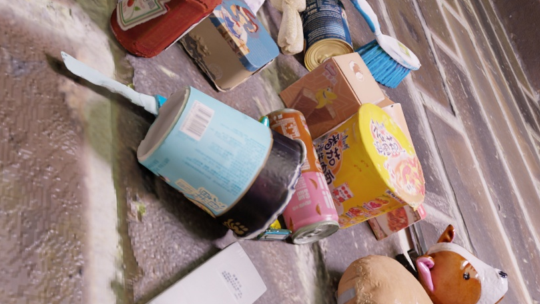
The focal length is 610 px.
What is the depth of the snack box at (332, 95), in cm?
82.5
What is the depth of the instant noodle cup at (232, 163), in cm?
55.4
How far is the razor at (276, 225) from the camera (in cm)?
64.2
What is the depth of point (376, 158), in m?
0.704
